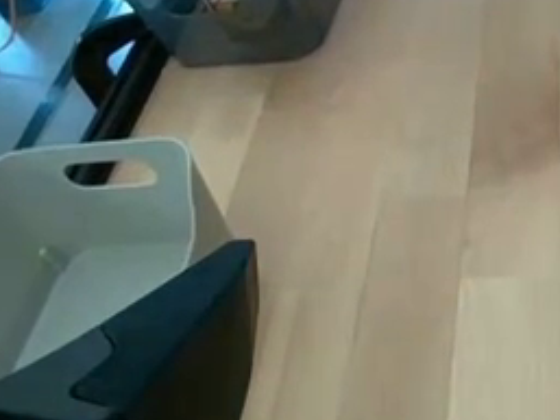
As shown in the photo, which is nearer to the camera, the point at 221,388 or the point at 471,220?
the point at 221,388

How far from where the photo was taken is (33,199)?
40.5 centimetres

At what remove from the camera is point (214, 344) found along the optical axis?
0.09 meters

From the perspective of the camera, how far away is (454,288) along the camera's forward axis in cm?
32.9

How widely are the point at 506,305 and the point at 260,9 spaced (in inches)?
9.84

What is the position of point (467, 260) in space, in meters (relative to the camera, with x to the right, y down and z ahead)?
(0.091, 0.024, 0.335)

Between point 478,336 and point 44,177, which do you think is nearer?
point 478,336

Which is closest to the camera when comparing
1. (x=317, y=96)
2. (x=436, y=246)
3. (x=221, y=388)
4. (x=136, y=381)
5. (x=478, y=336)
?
(x=136, y=381)

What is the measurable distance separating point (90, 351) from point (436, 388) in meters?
0.25

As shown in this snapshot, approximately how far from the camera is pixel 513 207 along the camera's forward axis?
1.124ft

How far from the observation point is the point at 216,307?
0.279ft

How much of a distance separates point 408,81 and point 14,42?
2515 millimetres

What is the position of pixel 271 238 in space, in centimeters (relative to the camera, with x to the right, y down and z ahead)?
(-0.4, 1.5, 39.3)

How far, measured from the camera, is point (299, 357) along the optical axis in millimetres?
340

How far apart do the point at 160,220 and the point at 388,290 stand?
135 millimetres

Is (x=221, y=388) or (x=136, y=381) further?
(x=221, y=388)

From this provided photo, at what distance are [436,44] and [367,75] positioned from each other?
48mm

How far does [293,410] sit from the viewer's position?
326 millimetres

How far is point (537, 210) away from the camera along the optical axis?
33.7 cm

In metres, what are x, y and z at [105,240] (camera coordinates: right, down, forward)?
(-0.100, 0.017, 0.425)

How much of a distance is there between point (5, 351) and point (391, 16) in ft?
1.03

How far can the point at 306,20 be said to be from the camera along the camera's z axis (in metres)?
0.46

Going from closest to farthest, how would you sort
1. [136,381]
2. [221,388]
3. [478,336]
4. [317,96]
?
[136,381], [221,388], [478,336], [317,96]
